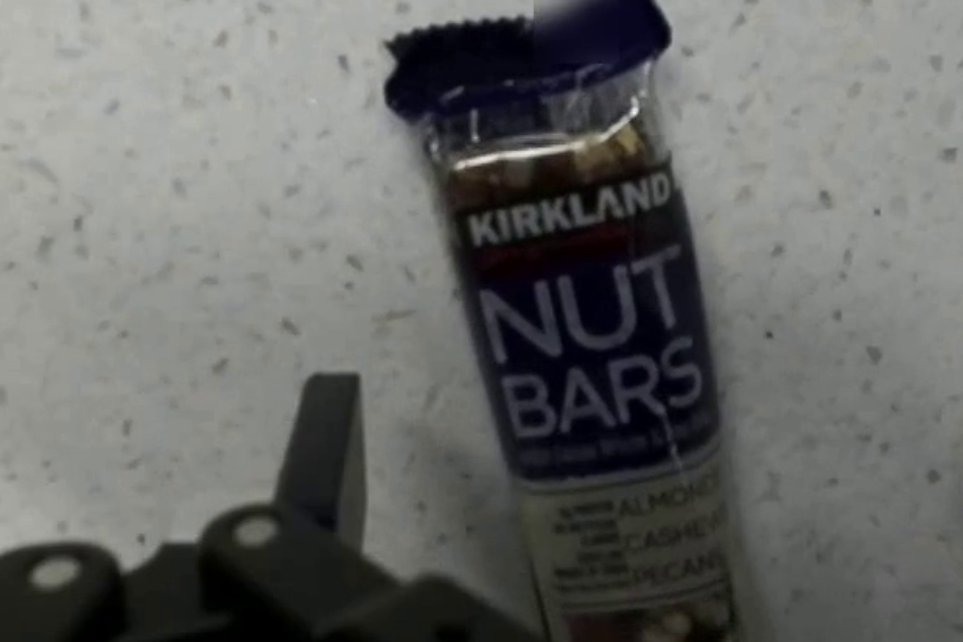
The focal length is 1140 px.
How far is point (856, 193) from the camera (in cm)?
18.1
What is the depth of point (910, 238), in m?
0.182
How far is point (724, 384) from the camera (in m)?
0.190
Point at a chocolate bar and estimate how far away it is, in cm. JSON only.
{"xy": [602, 384], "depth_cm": 16.9}
